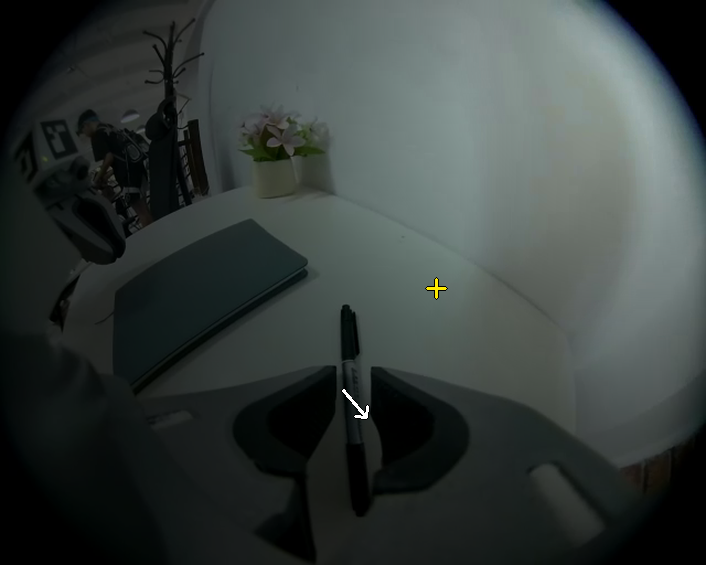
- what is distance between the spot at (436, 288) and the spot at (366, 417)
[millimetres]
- 161 millimeters
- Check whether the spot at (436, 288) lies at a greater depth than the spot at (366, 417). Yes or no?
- yes
